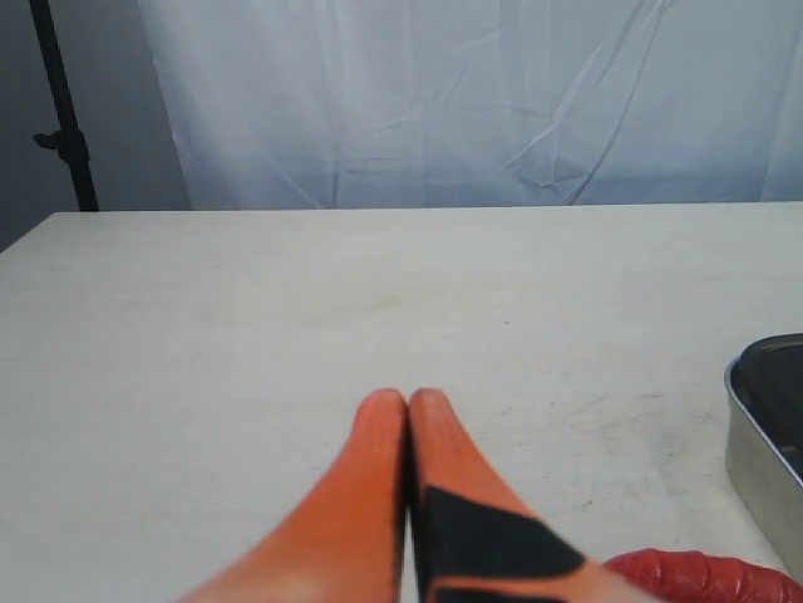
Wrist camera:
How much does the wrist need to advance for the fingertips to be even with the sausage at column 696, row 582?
Roughly 102 millimeters
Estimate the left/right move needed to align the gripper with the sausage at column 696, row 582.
Right 125 millimeters
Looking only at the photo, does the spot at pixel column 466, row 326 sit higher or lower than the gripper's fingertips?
Higher
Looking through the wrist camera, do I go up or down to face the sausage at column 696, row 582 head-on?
Down
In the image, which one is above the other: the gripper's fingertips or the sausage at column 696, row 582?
The gripper's fingertips
